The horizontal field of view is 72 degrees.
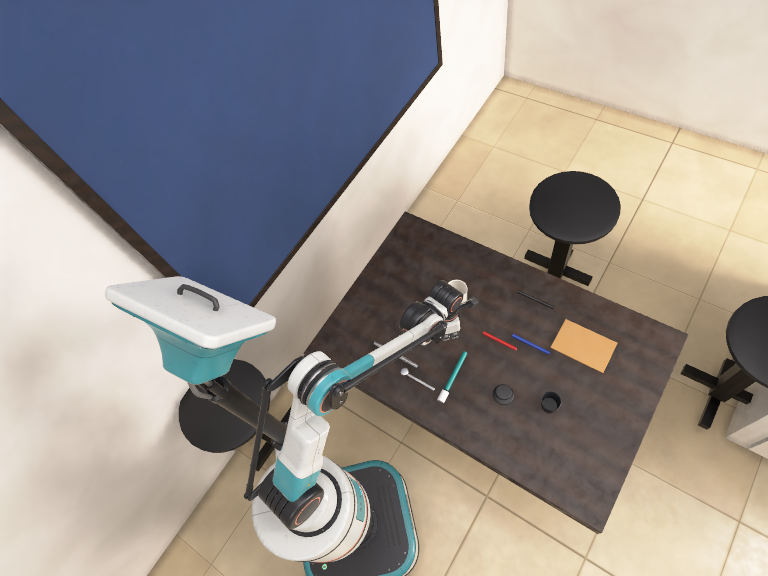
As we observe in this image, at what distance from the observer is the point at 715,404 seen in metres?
2.279

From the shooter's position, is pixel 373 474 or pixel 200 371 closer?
pixel 200 371

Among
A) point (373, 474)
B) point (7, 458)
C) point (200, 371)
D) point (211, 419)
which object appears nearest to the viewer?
point (200, 371)

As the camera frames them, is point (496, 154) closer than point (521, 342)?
No

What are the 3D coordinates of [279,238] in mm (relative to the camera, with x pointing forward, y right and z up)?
(2039, -405, 192)

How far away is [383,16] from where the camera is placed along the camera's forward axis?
6.537 feet

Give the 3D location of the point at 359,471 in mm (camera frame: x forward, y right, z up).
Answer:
(2264, -105, -789)

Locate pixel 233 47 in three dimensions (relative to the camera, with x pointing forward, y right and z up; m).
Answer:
(1.465, -0.419, 0.669)

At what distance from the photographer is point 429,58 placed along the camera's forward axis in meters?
2.431

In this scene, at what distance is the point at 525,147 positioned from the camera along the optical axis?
3.192m

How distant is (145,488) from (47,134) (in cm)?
149.5

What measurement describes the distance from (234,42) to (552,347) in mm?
1349

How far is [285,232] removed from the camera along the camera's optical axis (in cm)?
205.6

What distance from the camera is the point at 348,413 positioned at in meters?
2.596

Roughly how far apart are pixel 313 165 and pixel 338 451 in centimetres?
134.7

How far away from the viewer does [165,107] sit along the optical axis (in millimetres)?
1364

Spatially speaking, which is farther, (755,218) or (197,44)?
(755,218)

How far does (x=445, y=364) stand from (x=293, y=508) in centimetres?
73.1

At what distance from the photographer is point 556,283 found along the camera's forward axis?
1.876 metres

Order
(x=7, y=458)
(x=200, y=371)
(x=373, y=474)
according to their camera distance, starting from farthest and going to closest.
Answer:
(x=373, y=474) → (x=7, y=458) → (x=200, y=371)

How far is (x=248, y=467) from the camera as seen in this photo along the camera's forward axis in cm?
254.8

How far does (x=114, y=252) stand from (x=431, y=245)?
3.579ft

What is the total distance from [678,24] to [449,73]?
1.144m
